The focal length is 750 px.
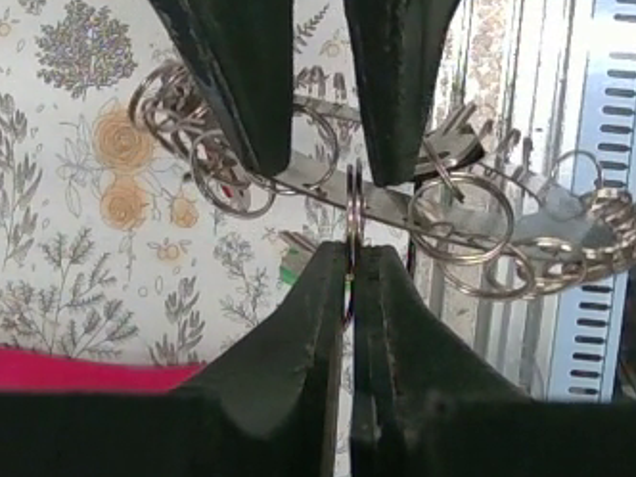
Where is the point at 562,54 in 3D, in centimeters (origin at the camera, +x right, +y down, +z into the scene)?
(14.5, -10.9, 42.7)

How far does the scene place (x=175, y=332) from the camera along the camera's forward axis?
486 millimetres

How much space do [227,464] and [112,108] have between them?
448 millimetres

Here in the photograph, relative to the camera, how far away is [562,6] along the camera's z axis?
42.2cm

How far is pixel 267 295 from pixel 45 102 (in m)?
0.183

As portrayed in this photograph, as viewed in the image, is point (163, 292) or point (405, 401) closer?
point (405, 401)

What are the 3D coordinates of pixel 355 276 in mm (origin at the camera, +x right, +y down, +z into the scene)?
(6, 6, 120)

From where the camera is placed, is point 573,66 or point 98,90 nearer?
point 573,66

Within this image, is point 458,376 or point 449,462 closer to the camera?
point 449,462

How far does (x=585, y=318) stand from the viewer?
45.8 centimetres

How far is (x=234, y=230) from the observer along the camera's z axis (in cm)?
46.9

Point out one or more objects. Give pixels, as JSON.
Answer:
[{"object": "keyring", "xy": [514, 238]}]

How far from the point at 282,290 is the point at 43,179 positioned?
0.541ft

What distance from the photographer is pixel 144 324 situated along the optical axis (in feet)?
1.597

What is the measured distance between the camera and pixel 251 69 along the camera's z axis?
129 millimetres

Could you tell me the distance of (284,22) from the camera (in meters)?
0.140

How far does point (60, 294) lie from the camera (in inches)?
19.23

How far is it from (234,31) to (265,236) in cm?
34.7
